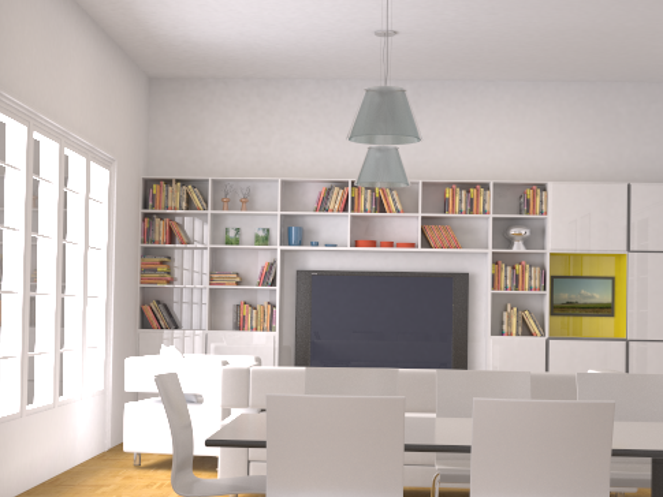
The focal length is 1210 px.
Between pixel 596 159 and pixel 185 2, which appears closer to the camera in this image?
pixel 185 2

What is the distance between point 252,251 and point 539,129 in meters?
3.04

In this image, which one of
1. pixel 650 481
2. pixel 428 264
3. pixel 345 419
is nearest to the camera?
pixel 345 419

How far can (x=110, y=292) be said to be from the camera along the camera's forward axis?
33.7 feet

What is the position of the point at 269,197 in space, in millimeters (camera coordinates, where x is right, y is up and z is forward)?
(-601, 499, 11833)

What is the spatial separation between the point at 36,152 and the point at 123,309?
2.93m

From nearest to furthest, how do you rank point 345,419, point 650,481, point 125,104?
1. point 345,419
2. point 650,481
3. point 125,104

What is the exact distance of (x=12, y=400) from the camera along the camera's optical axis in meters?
7.75

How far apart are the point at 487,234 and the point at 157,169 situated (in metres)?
3.29

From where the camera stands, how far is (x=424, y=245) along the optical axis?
462 inches

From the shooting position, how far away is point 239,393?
7.63 m

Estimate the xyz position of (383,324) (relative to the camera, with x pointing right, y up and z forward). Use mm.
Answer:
(498, -730, 11638)

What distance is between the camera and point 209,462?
959 cm

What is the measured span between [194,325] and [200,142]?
181cm

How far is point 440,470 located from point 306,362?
19.9ft

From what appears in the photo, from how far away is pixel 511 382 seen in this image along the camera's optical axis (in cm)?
609

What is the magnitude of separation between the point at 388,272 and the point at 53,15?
4.47m

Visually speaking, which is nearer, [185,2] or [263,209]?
[185,2]

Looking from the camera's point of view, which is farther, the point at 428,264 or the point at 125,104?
the point at 428,264

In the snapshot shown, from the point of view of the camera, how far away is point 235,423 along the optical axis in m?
5.15

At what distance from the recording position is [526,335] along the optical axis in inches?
459

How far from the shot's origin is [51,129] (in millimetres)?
8418

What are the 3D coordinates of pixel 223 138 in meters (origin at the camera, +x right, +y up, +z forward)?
(-1.07, 1.08, 11.97)
